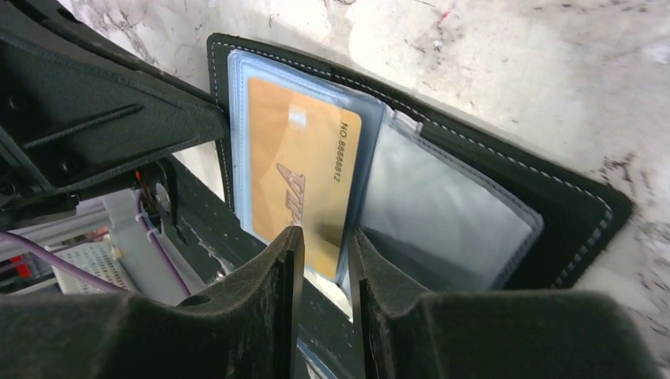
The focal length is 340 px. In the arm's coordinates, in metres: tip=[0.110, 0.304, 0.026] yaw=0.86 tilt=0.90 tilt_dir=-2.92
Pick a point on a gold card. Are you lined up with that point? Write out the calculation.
Gold card: at (303, 130)
Spot straight below the gripper: (330, 232)
Error right in the picture: about -0.008 m
Error up in the picture: about 0.046 m
Picture right, in the arm's axes = (cos(yaw), sin(yaw)) = (cos(0.86), sin(0.86)) = (0.652, 0.758)
Picture up, in the arm's axes = (-sin(yaw), cos(yaw)) = (-0.758, 0.652)
Move = error right * picture right + error up * picture up = -0.008 * (0.652, 0.758) + 0.046 * (-0.758, 0.652) = (-0.040, 0.024) m
New position = tip + move = (0.110, 0.304) + (-0.040, 0.024) = (0.070, 0.328) m
Length of the move = sqrt((-0.040)^2 + 0.024^2) = 0.047 m
Lined up (within 0.02 m)? 0.047 >= 0.02, so no
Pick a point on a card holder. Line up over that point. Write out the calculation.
Card holder: at (582, 209)
Spot straight below the gripper: (330, 232)
Error right in the picture: about 0.085 m
Error up in the picture: about 0.036 m
Picture right, in the arm's axes = (cos(yaw), sin(yaw)) = (cos(0.86), sin(0.86)) = (0.652, 0.758)
Picture up, in the arm's axes = (-sin(yaw), cos(yaw)) = (-0.758, 0.652)
Move = error right * picture right + error up * picture up = 0.085 * (0.652, 0.758) + 0.036 * (-0.758, 0.652) = (0.028, 0.088) m
New position = tip + move = (0.110, 0.304) + (0.028, 0.088) = (0.138, 0.392) m
Length of the move = sqrt(0.028^2 + 0.088^2) = 0.092 m
Lined up before the move (within 0.02 m)? 0.092 >= 0.02, so no
